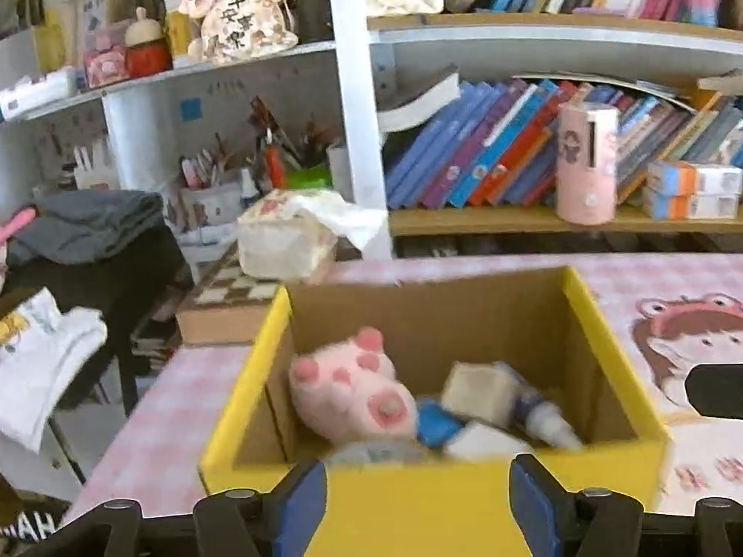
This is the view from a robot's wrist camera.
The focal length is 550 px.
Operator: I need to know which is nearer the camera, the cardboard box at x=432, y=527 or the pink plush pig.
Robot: the cardboard box
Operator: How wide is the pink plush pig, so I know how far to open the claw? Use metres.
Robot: 0.078 m
